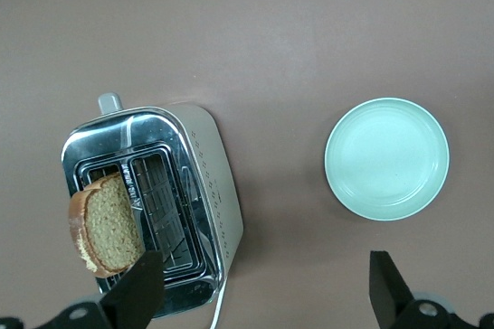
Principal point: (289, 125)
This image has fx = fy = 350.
**Question:** Measured from the camera, what are the coordinates of the bread slice along x forward, y right, z up? Please use centimetres.
**Answer:** [37.7, -20.3, -10.8]

**Question:** Estimate the offset from the camera to the toaster in centimetres, expressed along x forward, y right, z up.
**Answer:** [39.6, -14.1, -2.7]

